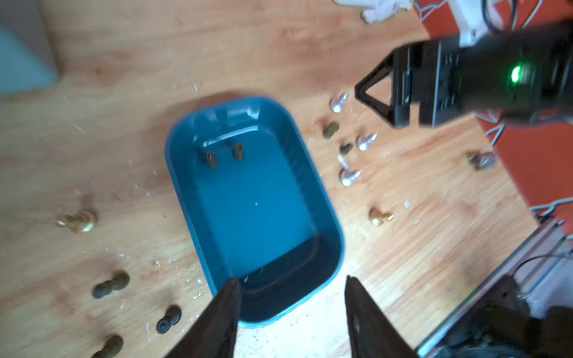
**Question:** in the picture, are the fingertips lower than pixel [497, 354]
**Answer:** no

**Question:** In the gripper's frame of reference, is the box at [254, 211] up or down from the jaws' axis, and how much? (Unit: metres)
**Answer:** 0.092 metres down

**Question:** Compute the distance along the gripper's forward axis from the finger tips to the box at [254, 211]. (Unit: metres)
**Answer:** 0.178 metres

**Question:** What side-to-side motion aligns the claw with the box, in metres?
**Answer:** 0.052 metres left

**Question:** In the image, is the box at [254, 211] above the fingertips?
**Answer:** yes

